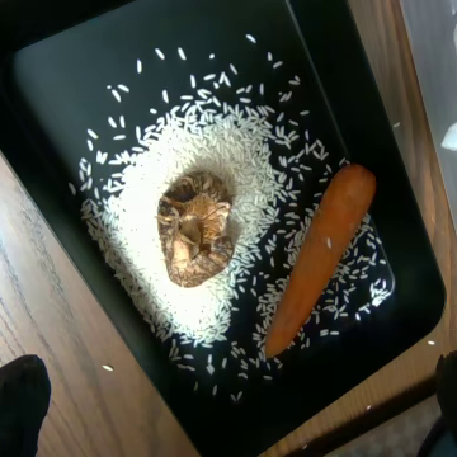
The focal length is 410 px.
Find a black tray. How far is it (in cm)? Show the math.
Pixel: (52, 76)
Edges: (72, 259), (367, 66)
Apparent size = sqrt((367 - 72)**2 + (259 - 66)**2) = 353 px
Real size ~ 19.6 cm
Distance from the camera = focal length * real size / apparent size = 410 * 19.6 / 353 = 22.8 cm
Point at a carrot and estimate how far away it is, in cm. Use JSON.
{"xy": [315, 259], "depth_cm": 25.6}
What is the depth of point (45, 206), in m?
0.21
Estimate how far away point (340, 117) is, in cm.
26.3
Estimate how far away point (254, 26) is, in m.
0.24
